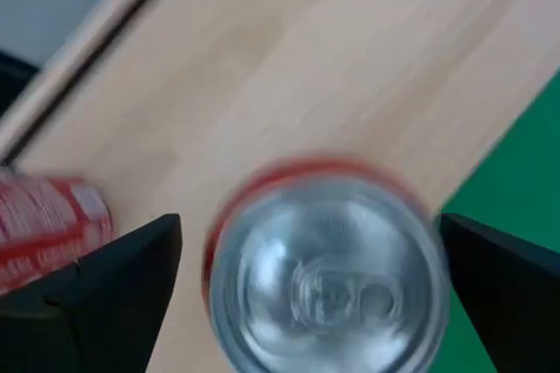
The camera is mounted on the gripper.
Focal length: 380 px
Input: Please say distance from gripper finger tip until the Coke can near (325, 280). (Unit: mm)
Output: 18
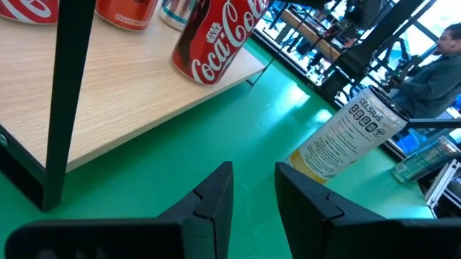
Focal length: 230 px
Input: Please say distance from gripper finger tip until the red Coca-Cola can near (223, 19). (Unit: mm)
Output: 166
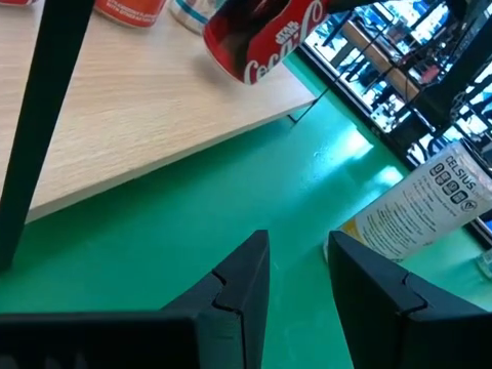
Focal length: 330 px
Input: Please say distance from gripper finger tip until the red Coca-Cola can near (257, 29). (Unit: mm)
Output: 220
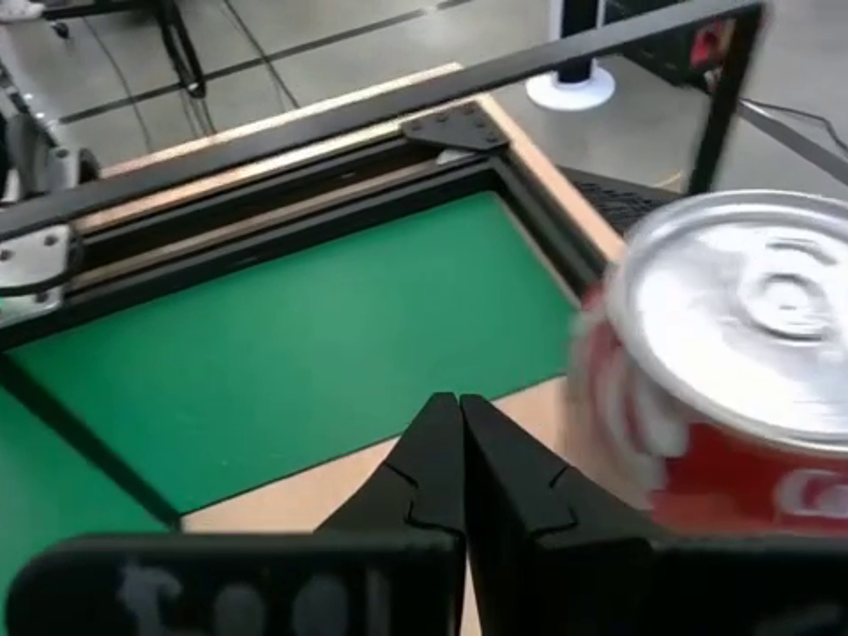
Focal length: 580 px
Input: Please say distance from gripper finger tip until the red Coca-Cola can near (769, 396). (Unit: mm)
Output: 51
